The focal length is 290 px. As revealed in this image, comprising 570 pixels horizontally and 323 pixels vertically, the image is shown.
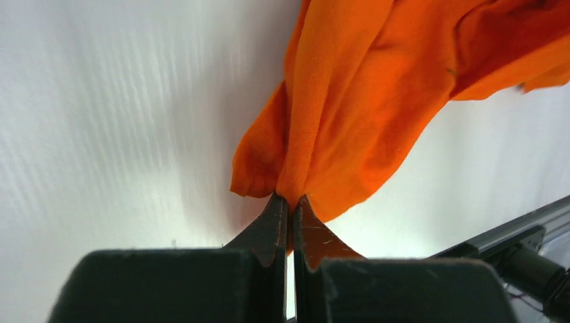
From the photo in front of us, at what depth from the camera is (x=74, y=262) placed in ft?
0.557

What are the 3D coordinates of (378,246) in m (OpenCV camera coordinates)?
(0.092, 0.088, 0.301)

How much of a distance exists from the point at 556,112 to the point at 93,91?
1.702ft

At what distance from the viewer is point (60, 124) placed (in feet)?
0.475

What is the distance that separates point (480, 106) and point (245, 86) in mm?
257

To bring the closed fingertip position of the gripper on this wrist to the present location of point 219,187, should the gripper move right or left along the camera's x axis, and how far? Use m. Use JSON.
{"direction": "left", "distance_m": 0.048}

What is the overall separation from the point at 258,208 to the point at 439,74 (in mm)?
172

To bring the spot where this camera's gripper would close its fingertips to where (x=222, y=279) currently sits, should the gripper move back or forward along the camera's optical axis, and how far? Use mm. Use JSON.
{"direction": "back", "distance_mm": 118}

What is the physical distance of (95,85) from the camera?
0.146 meters

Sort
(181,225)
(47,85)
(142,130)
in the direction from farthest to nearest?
(181,225) → (142,130) → (47,85)

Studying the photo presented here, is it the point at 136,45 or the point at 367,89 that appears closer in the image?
the point at 136,45

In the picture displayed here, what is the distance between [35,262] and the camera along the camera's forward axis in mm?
160

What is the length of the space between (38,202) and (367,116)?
0.204 meters

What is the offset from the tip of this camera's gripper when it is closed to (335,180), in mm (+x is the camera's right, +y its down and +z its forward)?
(33, -6, 63)

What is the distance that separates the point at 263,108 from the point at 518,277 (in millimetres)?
463

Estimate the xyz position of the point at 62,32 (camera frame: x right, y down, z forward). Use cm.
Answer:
(-10.6, -6.0, 13.4)

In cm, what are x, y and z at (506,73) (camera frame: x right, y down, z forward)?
(18.2, -7.4, 24.1)

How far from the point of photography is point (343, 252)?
0.084 m

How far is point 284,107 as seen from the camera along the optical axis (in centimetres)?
18.0

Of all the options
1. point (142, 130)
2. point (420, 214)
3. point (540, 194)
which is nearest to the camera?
point (142, 130)

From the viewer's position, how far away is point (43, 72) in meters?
0.135

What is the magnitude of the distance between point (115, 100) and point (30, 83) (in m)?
0.035

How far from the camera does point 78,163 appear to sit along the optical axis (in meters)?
0.154

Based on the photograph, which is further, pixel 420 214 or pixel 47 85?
pixel 420 214

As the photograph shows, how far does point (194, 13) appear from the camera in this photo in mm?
156

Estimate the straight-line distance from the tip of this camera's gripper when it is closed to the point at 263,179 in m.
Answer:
0.038
